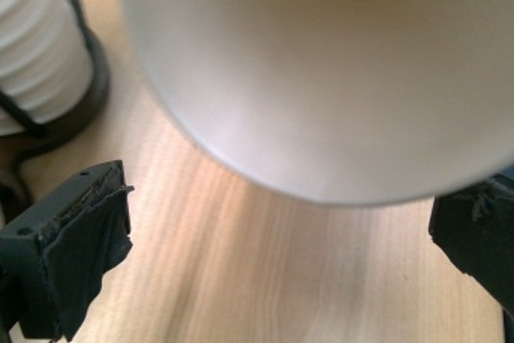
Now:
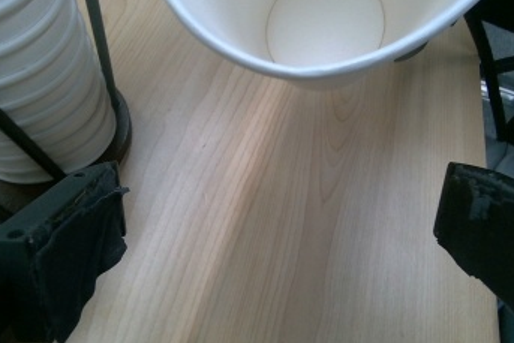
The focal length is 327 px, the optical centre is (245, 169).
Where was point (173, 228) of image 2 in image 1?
[163, 180]
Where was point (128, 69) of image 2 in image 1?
[100, 8]
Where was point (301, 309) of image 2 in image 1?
[304, 258]
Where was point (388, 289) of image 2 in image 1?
[391, 234]
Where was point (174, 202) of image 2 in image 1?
[163, 153]
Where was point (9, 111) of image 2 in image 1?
out of view
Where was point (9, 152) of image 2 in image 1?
out of view
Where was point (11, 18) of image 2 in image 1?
out of view
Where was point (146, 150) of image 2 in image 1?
[127, 97]
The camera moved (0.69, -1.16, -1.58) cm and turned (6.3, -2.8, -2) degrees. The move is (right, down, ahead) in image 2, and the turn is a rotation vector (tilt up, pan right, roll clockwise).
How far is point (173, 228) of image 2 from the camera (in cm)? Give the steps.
Match in image 1: (163, 180)
Lens distortion: small
Corrected for the turn = (163, 180) rotated by (-6.3, 2.8, 2) degrees = (178, 213)
Shift in y = 213 − 228 = -15 px
Pixels from centre = 213 − 169 = 44 px
Depth = (focal length × move down − pixels from centre × move ahead) / shift = (327 × (-1.16) − 44 × (-1.58)) / (-15) = (-379.32 − (-69.52)) / (-15) = -309.8 / (-15) = 20.7 cm
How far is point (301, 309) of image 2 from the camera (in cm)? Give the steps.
Match in image 1: (304, 258)
Lens distortion: small
Corrected for the turn = (304, 258) rotated by (-6.3, 2.8, 2) degrees = (319, 302)
Shift in x = 319 − 301 = 18 px
Pixels from centre = 319 − 245 = 74 px
Depth = (focal length × move right − pixels from centre × move ahead) / shift = (327 × 0.69 − 74 × (-1.58)) / 18 = (225.63 − (-116.92)) / 18 = 342.55 / 18 = 19.0 cm
